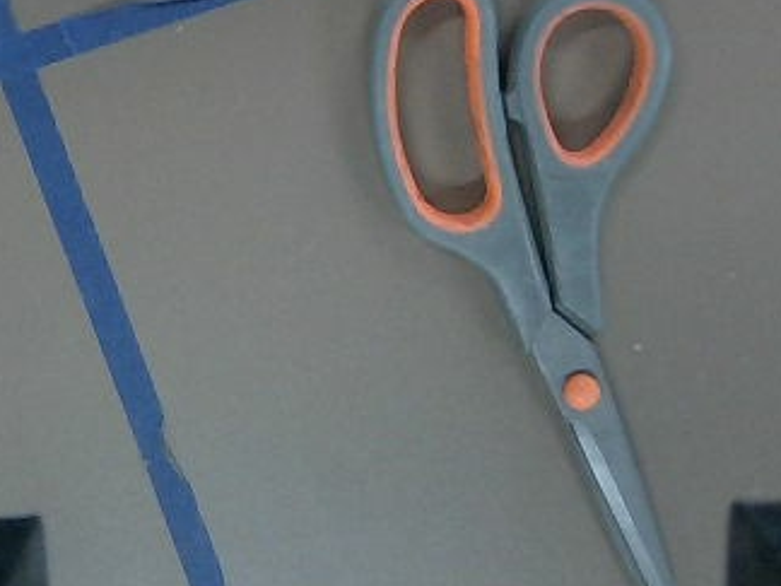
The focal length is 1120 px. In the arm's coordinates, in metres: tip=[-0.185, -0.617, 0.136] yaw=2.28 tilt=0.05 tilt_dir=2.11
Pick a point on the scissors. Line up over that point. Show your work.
Scissors: pixel (536, 244)
Going straight down, the gripper lands at: (318, 284)
Gap right in the image: about 0.057 m
Gap up in the image: about 0.011 m
Image right, in the arm's axes = (cos(yaw), sin(yaw)) = (cos(2.28), sin(2.28)) = (-0.651, 0.759)
Image up, in the arm's axes = (-sin(yaw), cos(yaw)) = (-0.759, -0.651)
Move = gap right * image right + gap up * image up = 0.057 * (-0.651, 0.759) + 0.011 * (-0.759, -0.651) = (-0.045, 0.036) m
Goal = tip + move = (-0.185, -0.617) + (-0.045, 0.036) = (-0.230, -0.581) m
Length of the move = sqrt((-0.045)^2 + 0.036^2) = 0.058 m
Already lined up (within 0.02 m)? 0.058 >= 0.02, so no
